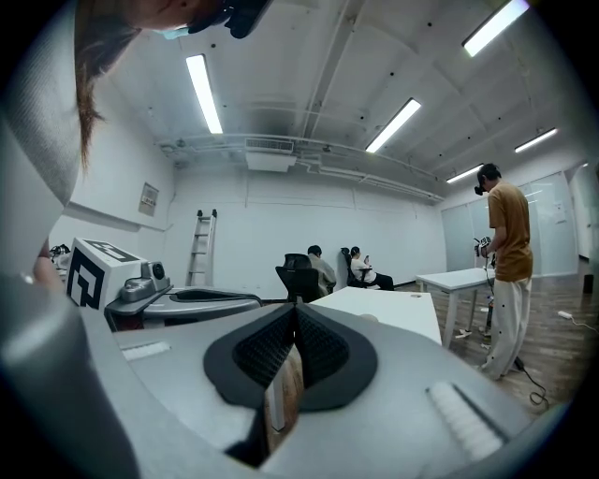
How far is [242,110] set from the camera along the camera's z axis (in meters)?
1.837

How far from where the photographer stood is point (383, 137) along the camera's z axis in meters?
1.741

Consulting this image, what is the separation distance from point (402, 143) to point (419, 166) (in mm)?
1419

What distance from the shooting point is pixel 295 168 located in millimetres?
3050

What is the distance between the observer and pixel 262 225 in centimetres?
275.6

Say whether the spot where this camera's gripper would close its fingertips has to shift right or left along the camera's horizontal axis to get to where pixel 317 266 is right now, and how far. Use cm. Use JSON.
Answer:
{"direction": "right", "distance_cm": 26.1}

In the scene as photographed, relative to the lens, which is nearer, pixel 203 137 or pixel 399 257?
pixel 203 137

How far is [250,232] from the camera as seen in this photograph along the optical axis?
2693 mm

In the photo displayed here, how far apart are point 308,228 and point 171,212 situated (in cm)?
292.5

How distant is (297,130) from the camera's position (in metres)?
2.342

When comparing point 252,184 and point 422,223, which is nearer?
point 252,184

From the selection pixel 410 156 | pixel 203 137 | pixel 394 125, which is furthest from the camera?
pixel 410 156

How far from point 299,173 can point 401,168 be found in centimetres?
298.2

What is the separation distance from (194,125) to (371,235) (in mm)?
4319

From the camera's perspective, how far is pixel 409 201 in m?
3.682

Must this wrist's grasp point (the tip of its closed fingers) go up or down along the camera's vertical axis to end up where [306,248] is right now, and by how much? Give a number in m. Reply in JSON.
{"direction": "down", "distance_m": 0.251}

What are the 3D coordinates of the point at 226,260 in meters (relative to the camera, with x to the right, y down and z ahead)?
(-1.355, 0.523, 2.526)

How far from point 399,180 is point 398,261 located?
2.226 meters

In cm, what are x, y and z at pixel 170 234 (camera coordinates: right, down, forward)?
(-255.0, 2.0, 230.6)

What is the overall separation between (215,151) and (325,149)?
7.342ft

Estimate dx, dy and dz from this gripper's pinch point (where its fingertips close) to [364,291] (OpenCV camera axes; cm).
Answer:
(47.9, 35.0, 77.8)

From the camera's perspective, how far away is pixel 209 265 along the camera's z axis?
2.303m

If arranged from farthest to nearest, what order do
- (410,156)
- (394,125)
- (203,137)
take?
(410,156), (203,137), (394,125)

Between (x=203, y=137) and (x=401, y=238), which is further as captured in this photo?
(x=401, y=238)

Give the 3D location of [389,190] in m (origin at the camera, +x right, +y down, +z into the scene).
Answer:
(2.697, -1.247, 3.560)

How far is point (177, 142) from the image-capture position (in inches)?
65.33

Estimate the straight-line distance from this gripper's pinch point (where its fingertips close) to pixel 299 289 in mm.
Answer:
1568
